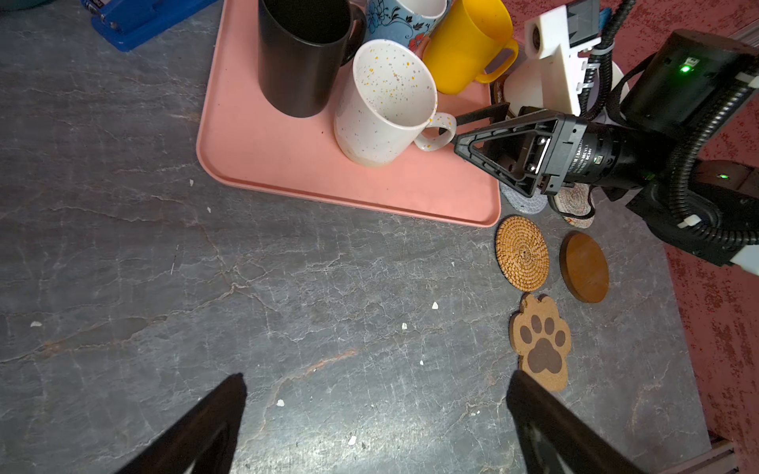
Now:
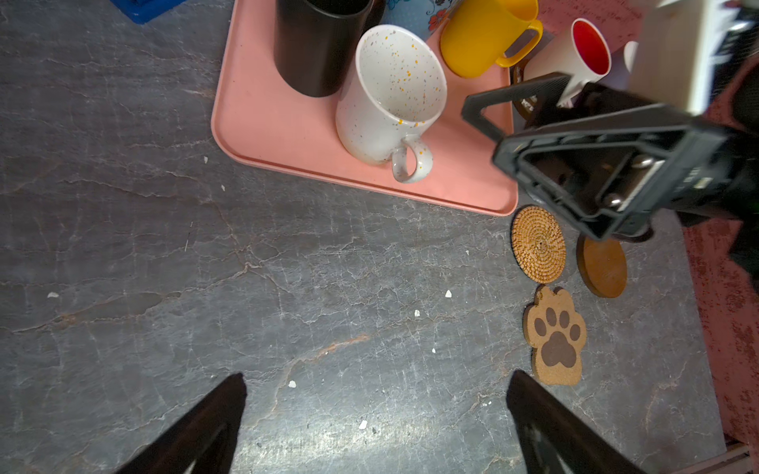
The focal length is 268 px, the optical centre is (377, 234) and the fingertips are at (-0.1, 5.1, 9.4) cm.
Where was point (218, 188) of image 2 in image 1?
[204, 210]
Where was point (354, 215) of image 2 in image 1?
[340, 231]
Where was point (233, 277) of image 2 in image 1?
[219, 299]
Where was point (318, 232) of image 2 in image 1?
[305, 250]
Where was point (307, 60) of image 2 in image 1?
[292, 83]
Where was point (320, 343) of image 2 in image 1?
[307, 360]
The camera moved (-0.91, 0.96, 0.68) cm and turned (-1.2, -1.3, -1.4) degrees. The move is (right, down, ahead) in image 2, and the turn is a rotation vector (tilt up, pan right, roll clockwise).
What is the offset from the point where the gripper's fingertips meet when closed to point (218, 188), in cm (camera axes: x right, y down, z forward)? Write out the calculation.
In image 1: (204, 210)
Lens distortion: small, but non-square pixels can throw off triangulation
Estimated depth ~ 25.2 cm
Right of the camera ~ -14.9 cm
Down from the camera ~ -4.1 cm
From the fingertips = (right, down, depth) - fingertips = (-14.9, -4.1, 25.2) - (-0.1, 5.1, 9.4) = (-14.8, -9.2, 15.8) cm
Between the fingers? no
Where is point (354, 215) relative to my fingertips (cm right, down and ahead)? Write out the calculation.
In image 1: (340, 231)
Lens distortion: small, but non-square pixels can throw off triangulation
Estimated depth ~ 29.8 cm
Right of the camera = (x - centre x) * depth / focal length = (354 - 377) * 29.8 / 268 = -2.6 cm
Down from the camera = (y - centre y) * depth / focal length = (215 - 234) * 29.8 / 268 = -2.1 cm
From the fingertips = (right, down, depth) - fingertips = (-2.6, -2.1, 29.8) - (-0.1, 5.1, 9.4) = (-2.5, -7.2, 20.4) cm
Between the fingers? no
